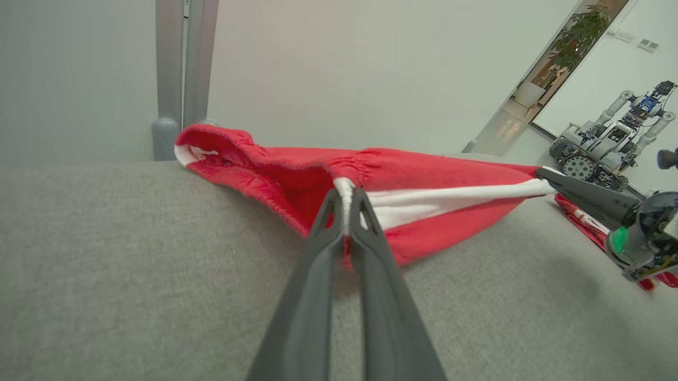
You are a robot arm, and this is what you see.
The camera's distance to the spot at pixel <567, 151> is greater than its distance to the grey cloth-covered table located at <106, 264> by 2153 mm.
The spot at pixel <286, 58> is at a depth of 453 mm.
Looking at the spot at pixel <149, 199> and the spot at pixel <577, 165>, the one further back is the spot at pixel <577, 165>.
